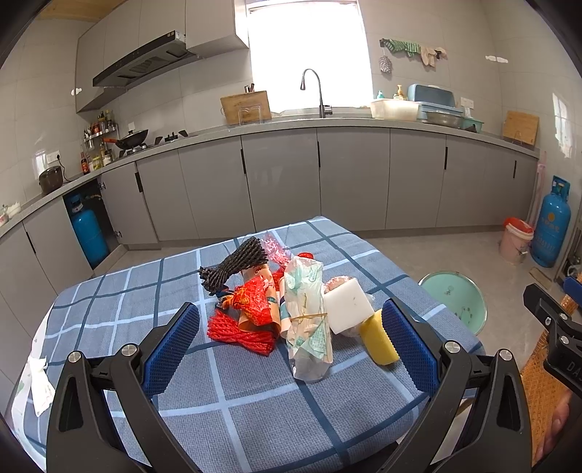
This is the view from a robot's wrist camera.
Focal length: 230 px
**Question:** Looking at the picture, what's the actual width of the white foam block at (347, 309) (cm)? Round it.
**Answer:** About 5 centimetres.

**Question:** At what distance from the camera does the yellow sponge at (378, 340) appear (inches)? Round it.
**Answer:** About 10 inches.

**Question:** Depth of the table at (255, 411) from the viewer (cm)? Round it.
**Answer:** About 21 centimetres.

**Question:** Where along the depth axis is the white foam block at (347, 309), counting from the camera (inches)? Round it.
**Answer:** About 10 inches.

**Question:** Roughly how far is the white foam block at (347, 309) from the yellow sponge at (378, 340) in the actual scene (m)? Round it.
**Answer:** About 0.06 metres.

